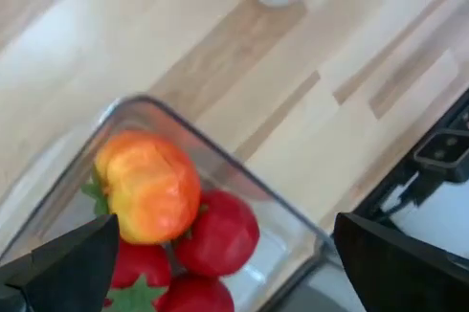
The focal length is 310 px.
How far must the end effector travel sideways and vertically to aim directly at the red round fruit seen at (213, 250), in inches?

0.0 in left / 2.7 in down

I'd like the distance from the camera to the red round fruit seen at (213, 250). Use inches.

8.6 in

